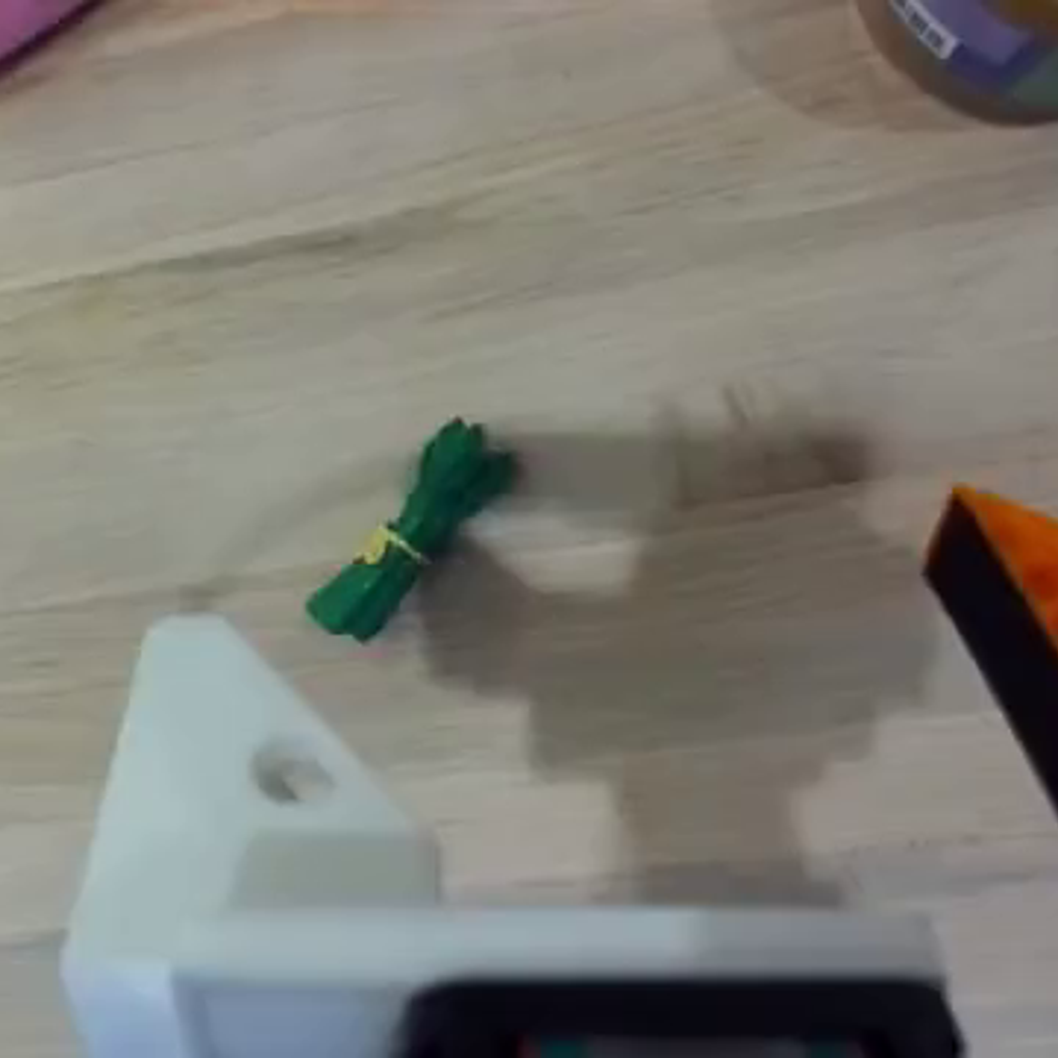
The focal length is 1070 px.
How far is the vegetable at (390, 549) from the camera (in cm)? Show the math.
True size: about 10.3 cm
Edges: (320, 628), (489, 440)
Size in the image = sqrt((489 - 320)^2 + (628 - 440)^2) = 253 px
Distance from the camera = focal length * true size / size in the image = 1070 * 10.3 / 253 = 43.6 cm
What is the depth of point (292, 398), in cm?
46.2
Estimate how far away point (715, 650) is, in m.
0.423
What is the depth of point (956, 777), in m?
0.404
